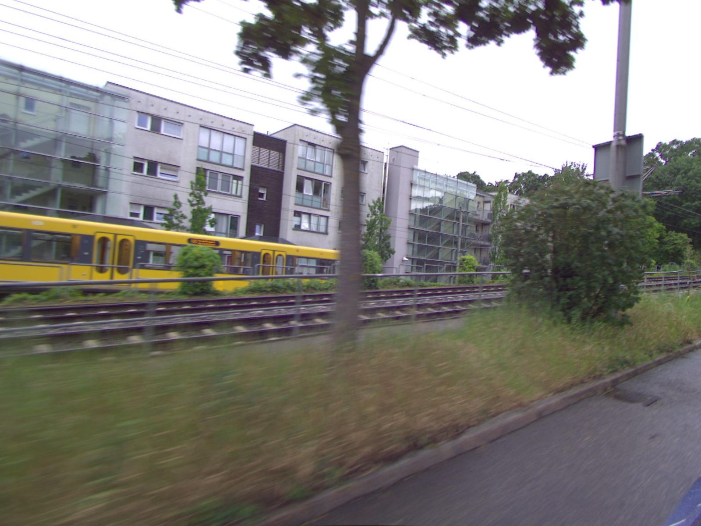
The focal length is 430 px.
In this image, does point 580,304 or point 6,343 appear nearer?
point 580,304

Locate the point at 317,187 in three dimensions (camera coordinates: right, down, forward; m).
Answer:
(-2.85, -6.35, 38.02)

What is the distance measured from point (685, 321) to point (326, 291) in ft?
36.0

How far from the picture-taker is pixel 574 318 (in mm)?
6151

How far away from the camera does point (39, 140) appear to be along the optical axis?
2379cm

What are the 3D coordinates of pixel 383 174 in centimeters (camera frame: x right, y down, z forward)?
(303, -783, 3975)

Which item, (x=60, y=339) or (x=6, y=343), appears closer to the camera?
(x=6, y=343)

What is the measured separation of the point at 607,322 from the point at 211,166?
91.9ft

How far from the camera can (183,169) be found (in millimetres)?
28783

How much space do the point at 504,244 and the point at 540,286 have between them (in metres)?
1.06

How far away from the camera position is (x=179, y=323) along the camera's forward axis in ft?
28.0

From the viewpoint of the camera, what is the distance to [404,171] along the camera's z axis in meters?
40.1

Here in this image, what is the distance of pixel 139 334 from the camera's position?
8.02 metres

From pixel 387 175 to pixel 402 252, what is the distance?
7.18 metres

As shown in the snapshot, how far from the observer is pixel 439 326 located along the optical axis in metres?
7.85

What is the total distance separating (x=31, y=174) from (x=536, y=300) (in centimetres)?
2970

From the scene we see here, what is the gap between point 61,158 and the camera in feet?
88.5

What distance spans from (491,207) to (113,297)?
4761 cm

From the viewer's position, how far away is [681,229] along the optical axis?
65058 millimetres

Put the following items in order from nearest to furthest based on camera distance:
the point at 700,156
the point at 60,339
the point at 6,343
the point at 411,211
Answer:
the point at 6,343
the point at 60,339
the point at 411,211
the point at 700,156

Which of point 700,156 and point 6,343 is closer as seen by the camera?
point 6,343

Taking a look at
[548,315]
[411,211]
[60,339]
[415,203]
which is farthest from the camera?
[415,203]

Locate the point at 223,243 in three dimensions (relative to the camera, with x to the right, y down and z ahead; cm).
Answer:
(-601, -89, 2092)
